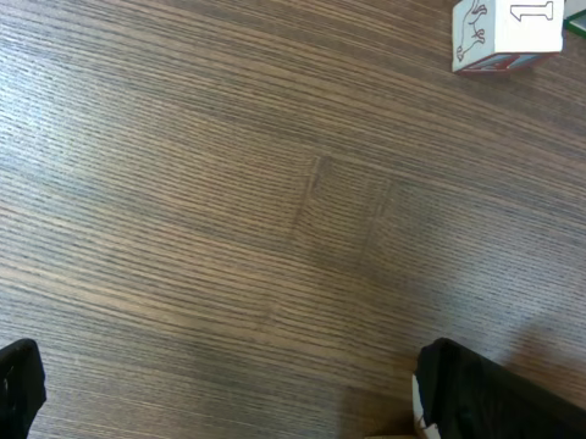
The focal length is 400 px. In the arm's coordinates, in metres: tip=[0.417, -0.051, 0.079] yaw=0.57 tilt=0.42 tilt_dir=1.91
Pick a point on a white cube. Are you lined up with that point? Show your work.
White cube: at (507, 31)
Spot straight below the gripper: (217, 283)
Error right in the picture ≈ 0.116 m
Error up in the picture ≈ 0.109 m
Picture right, in the arm's axes = (cos(yaw), sin(yaw)) = (cos(0.57), sin(0.57)) = (0.842, 0.540)
Picture up, in the arm's axes = (-sin(yaw), cos(yaw)) = (-0.540, 0.842)
Move = error right * picture right + error up * picture up = 0.116 * (0.842, 0.540) + 0.109 * (-0.540, 0.842) = (0.039, 0.154) m
New position = tip + move = (0.417, -0.051) + (0.039, 0.154) = (0.456, 0.103) m
Distance to move = sqrt(0.039^2 + 0.154^2) = 0.159 m
Lined up (within 0.02 m)? 0.159 >= 0.02, so no
